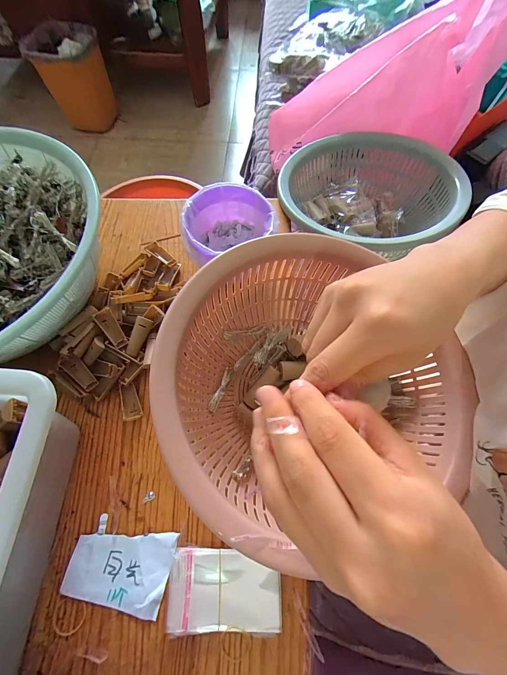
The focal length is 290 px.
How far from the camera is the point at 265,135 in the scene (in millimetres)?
701

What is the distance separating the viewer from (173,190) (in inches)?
29.88

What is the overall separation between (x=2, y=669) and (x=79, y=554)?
0.266 feet

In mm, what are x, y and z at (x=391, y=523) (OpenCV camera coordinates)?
(46, 62, 98)

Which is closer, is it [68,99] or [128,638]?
[128,638]

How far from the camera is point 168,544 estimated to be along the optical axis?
0.979ft

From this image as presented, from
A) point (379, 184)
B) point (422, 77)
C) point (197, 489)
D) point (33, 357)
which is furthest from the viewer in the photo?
point (379, 184)

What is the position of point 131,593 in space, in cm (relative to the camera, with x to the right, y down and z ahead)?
(-11.7, 24.8, 28.3)

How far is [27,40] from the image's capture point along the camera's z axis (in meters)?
1.14

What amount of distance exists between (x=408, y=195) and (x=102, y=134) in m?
1.33

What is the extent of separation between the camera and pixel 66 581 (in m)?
0.29

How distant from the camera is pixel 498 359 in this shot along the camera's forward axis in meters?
0.23

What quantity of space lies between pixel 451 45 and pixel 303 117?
24.0 centimetres

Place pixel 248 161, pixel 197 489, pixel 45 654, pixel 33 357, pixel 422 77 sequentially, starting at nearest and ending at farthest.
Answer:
pixel 197 489 < pixel 45 654 < pixel 33 357 < pixel 422 77 < pixel 248 161

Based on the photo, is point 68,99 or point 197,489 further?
point 68,99

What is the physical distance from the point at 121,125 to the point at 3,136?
4.106ft

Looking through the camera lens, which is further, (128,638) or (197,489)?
(128,638)

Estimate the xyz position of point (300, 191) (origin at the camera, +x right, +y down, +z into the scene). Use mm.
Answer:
(88, -275, 555)

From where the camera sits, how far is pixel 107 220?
18.10 inches

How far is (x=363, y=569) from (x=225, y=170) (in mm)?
1532

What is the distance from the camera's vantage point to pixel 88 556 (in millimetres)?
294

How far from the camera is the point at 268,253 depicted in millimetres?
291

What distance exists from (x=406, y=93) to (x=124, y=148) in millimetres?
1172
